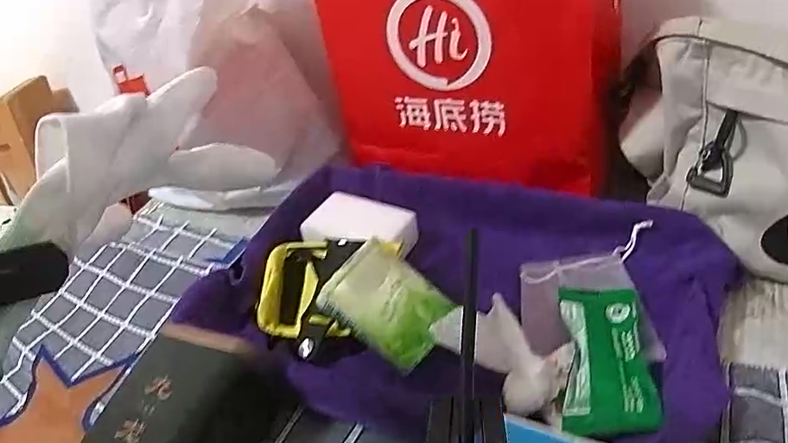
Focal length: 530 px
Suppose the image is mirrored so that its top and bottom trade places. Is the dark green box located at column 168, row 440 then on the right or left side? Left.
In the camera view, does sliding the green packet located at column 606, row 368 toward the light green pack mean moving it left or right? Left.
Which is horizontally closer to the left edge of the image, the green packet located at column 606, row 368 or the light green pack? The light green pack.
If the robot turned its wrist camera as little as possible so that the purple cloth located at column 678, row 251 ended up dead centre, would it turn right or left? Right.
